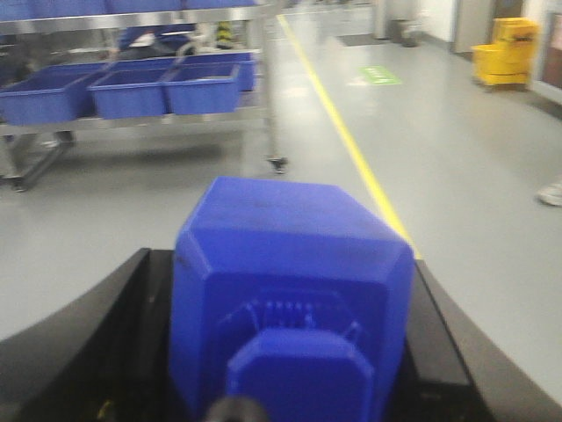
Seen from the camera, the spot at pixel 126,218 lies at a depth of 2.09 m.
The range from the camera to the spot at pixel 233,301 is 0.07 m.
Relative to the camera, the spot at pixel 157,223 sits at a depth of 2.04 m.
